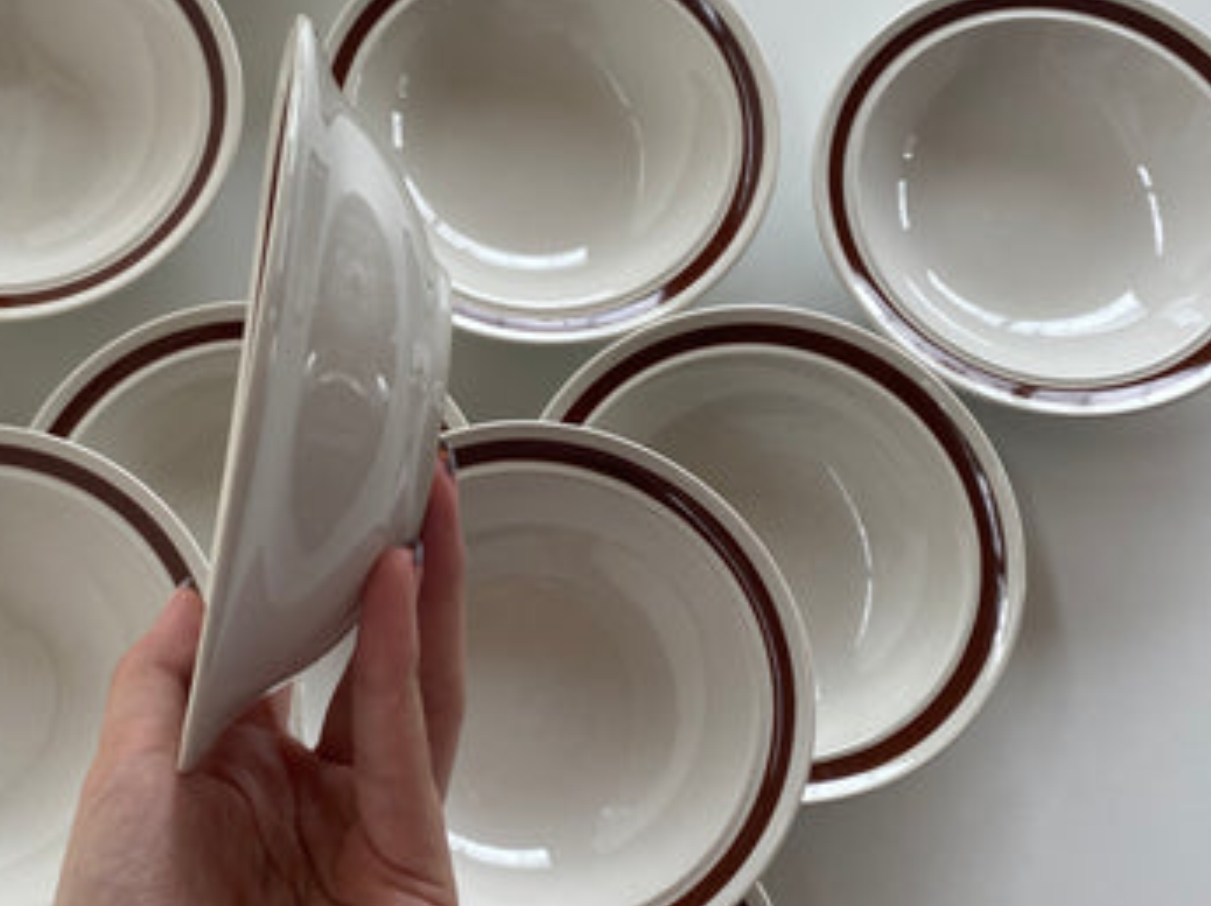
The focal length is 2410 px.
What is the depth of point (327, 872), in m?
0.593
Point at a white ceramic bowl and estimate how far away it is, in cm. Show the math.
Location: (320, 404)
Endpoints: (187, 767), (306, 26)
Size in the image = √((306 - 187)² + (767 - 26)²) = 750 px
True size ≈ 15.8 cm
Depth = focal length × true size / size in the image = 2410 × 15.8 / 750 = 50.8 cm
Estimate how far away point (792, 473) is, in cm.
69.6
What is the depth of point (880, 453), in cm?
68.5
